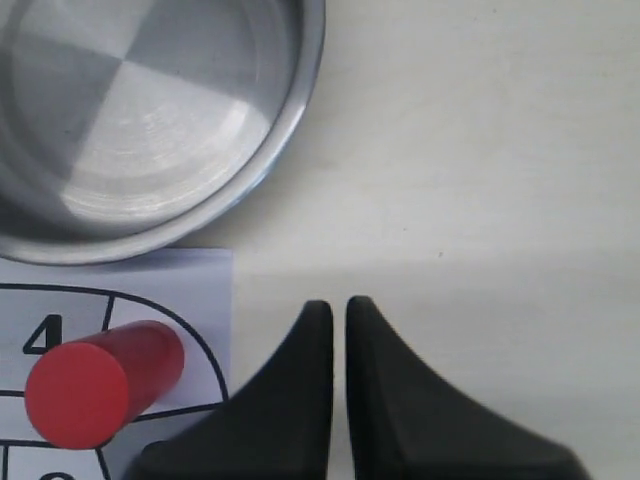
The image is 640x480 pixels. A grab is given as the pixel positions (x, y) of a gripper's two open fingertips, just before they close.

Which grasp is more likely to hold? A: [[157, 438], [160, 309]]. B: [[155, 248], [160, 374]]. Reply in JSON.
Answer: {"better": "A", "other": "finger_hits_object"}

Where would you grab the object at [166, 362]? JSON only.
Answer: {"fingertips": [[86, 305], [151, 441]]}

